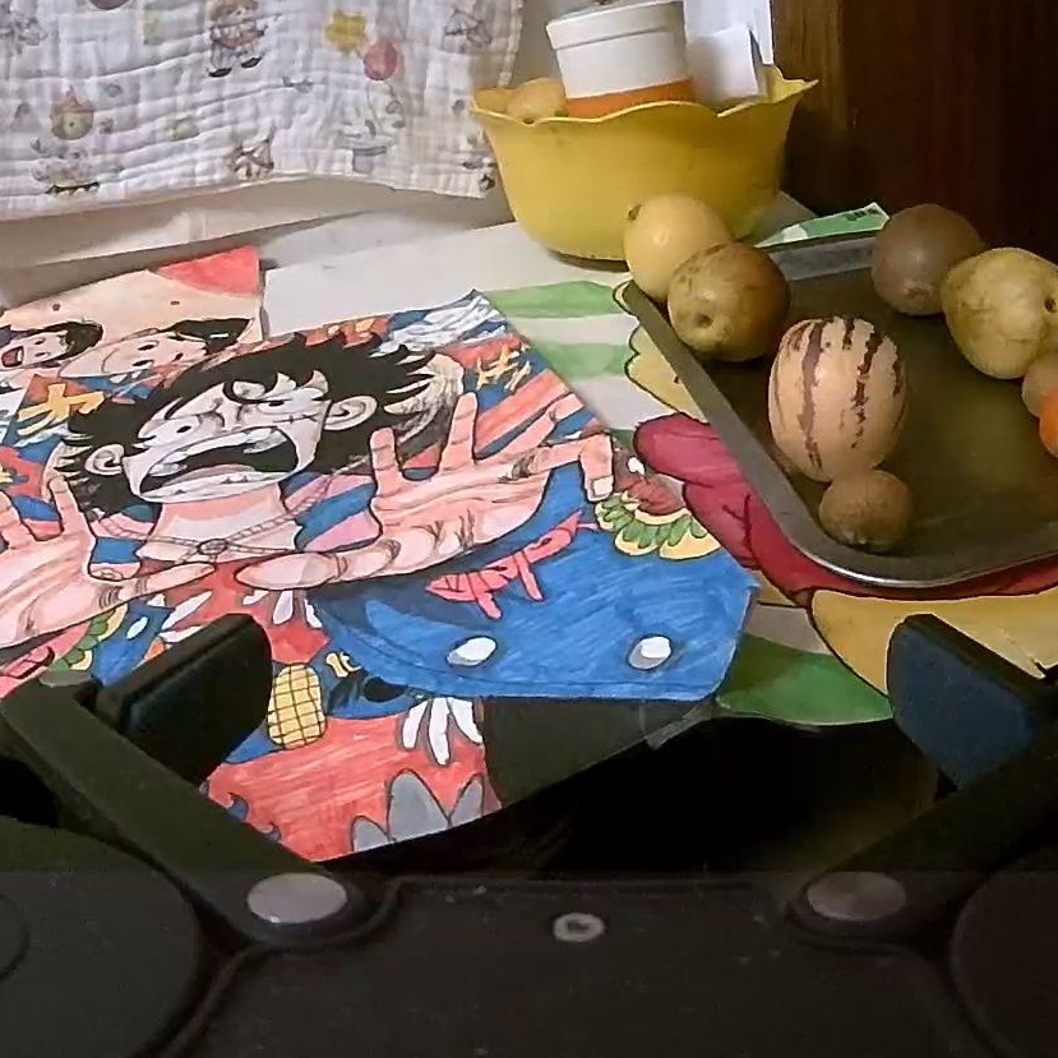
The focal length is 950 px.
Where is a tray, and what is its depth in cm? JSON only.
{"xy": [997, 507], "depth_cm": 29.1}
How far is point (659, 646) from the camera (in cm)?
21.9
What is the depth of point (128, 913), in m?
0.049
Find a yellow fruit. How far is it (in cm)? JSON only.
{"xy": [670, 225], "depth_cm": 45.6}
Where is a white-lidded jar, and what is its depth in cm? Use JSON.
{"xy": [620, 52], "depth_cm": 51.4}
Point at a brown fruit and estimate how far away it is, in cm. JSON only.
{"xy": [925, 243], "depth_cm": 42.9}
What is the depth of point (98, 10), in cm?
52.5
